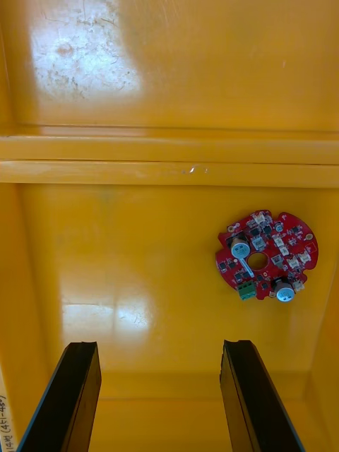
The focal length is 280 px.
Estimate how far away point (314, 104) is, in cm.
22.6
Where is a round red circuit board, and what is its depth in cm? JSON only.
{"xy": [287, 247], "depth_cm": 25.0}
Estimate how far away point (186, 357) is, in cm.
30.9
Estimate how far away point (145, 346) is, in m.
0.30
